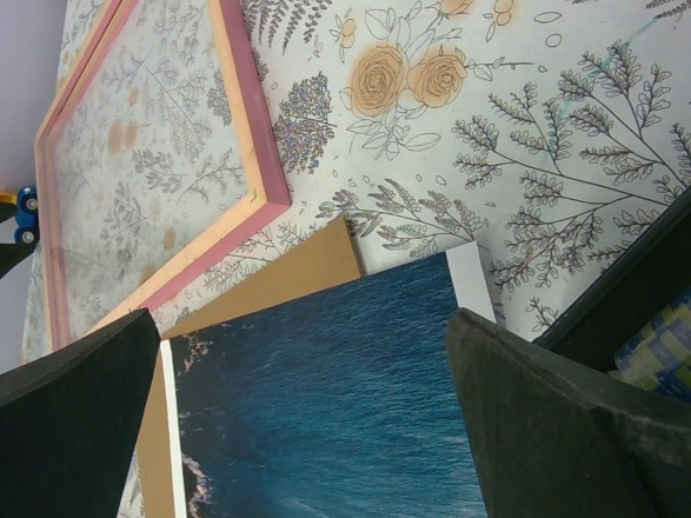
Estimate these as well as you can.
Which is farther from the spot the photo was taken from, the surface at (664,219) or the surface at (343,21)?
The surface at (343,21).

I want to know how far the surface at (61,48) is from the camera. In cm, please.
66.9 cm.

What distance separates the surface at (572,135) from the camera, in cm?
21.1 cm.

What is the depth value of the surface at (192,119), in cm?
41.4 cm.

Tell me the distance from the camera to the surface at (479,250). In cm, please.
23.6 cm.

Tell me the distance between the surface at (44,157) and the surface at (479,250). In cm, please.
64.6 cm.

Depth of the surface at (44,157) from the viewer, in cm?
65.7 cm.

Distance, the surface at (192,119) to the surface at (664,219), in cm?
36.0 cm.

